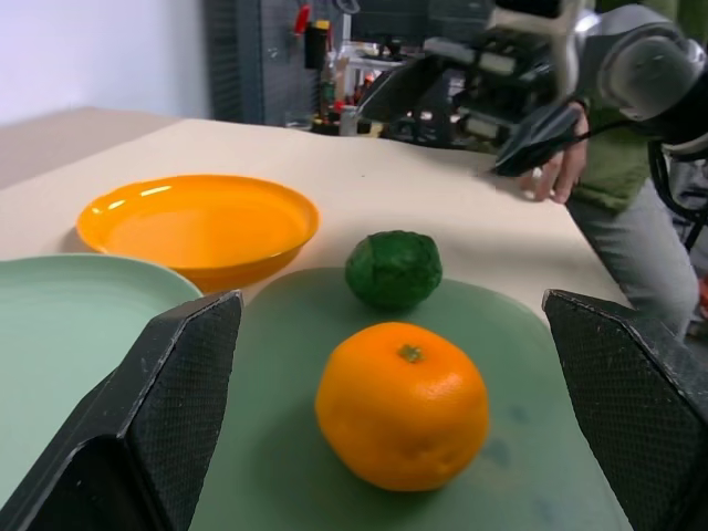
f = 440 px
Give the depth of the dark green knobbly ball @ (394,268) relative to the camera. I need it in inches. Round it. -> 11in
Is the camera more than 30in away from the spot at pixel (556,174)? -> no
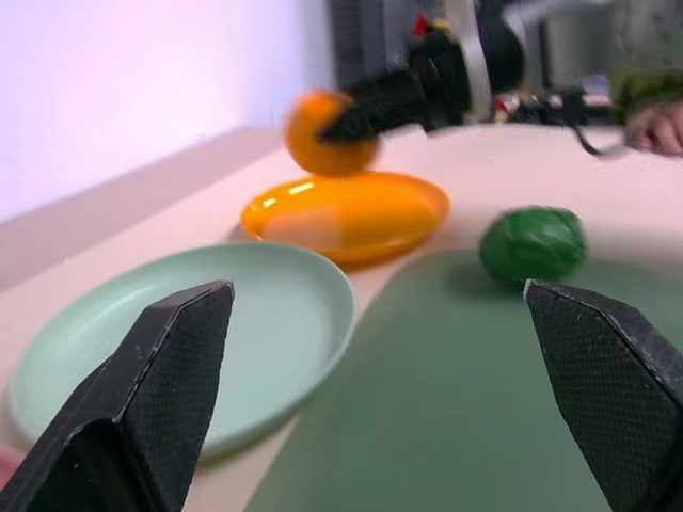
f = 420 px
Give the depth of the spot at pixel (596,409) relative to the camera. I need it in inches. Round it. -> 3in
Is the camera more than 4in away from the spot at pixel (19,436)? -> yes
